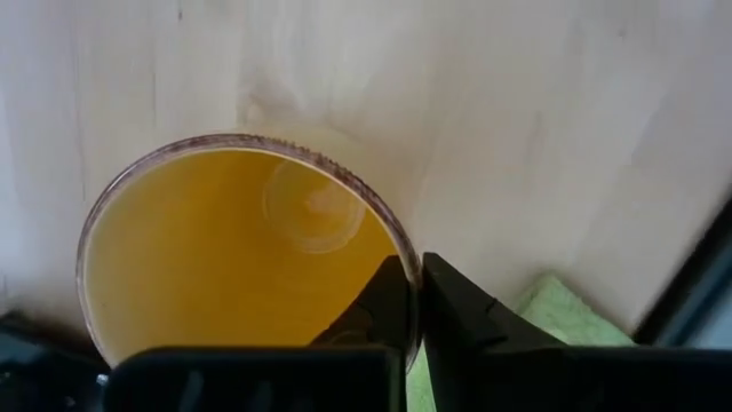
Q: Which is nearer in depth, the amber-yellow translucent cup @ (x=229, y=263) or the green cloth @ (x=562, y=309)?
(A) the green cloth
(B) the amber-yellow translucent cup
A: B
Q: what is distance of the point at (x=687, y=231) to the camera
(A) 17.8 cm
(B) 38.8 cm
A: A
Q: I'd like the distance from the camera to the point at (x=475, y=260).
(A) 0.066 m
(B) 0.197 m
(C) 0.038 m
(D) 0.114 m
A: B
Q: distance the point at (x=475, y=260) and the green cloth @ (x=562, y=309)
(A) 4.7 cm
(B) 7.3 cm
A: A
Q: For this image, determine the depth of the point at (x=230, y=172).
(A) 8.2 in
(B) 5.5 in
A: B
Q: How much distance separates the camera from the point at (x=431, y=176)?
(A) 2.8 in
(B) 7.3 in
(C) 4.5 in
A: B
